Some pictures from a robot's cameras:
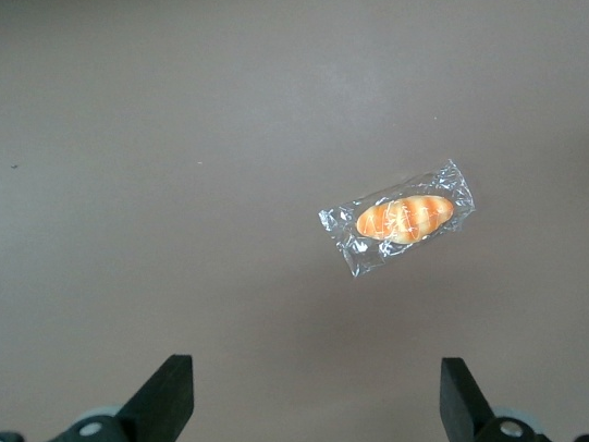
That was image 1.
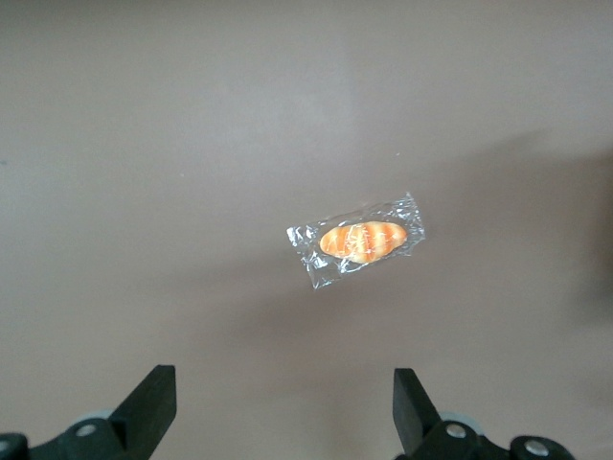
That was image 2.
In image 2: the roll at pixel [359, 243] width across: 7 centimetres
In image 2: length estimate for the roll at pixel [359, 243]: 14 centimetres
